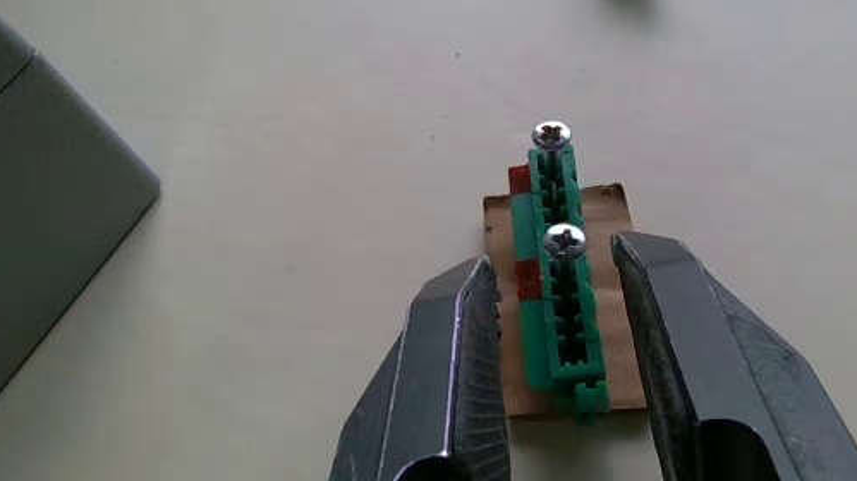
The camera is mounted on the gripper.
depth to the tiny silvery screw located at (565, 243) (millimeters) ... 105
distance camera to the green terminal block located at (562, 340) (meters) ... 0.10
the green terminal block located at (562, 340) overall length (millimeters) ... 47
